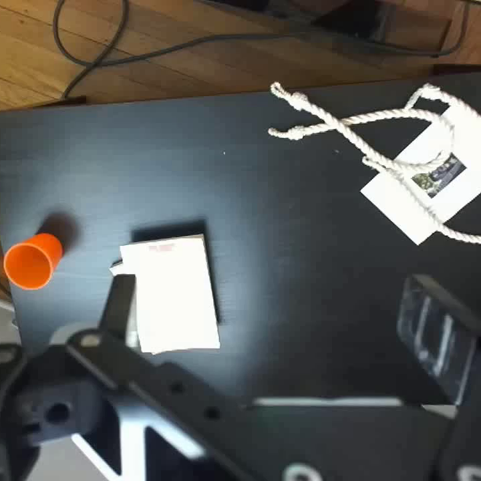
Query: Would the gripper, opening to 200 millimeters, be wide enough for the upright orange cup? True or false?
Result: True.
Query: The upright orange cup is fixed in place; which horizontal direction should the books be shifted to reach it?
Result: Left.
